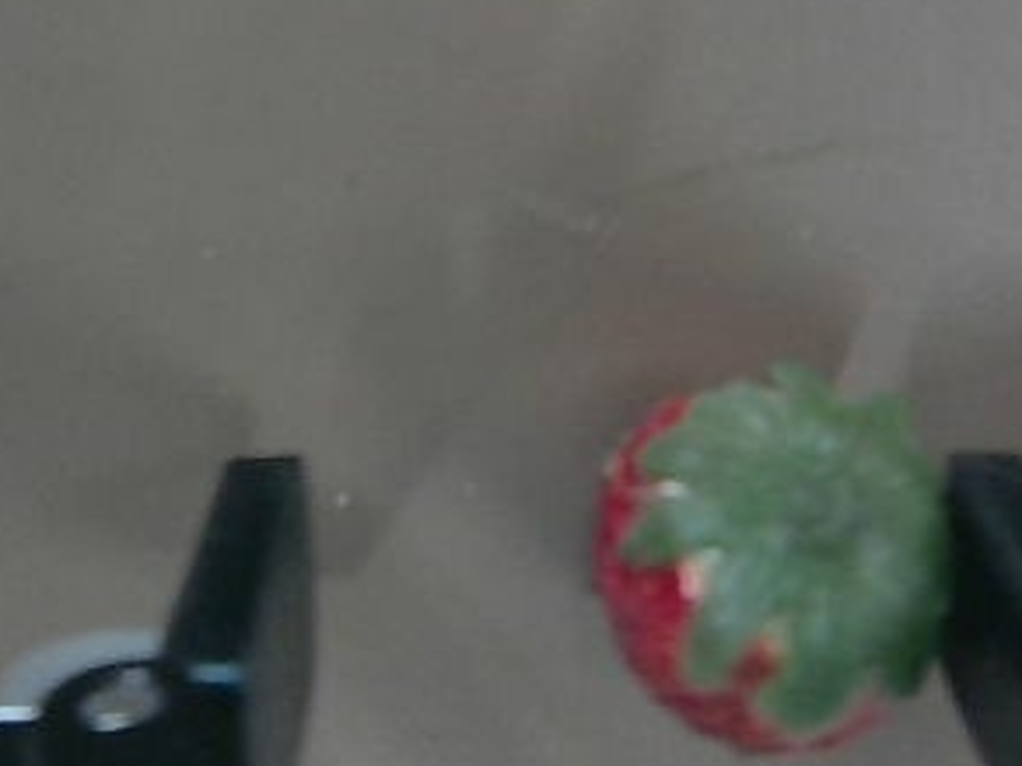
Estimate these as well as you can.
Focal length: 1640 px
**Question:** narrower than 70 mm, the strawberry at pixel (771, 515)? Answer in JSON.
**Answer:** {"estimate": true}

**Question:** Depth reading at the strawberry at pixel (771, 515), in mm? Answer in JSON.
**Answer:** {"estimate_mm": 132}

